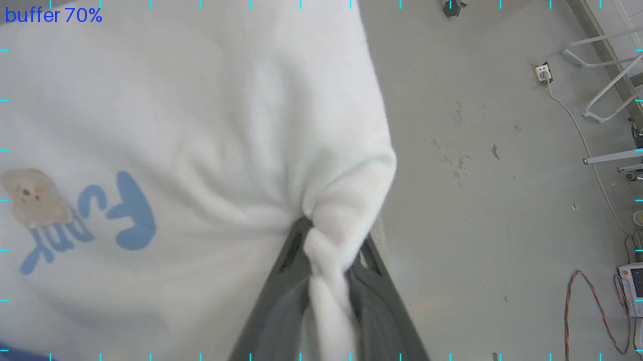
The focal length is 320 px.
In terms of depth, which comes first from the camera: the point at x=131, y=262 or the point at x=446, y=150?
the point at x=131, y=262

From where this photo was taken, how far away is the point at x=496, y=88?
1.295 m

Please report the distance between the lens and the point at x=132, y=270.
0.130 m

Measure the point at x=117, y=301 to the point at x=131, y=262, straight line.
0.018 m

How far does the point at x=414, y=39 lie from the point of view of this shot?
1.048 m

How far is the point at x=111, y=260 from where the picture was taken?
0.131 m

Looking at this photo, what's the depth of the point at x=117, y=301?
0.128 m

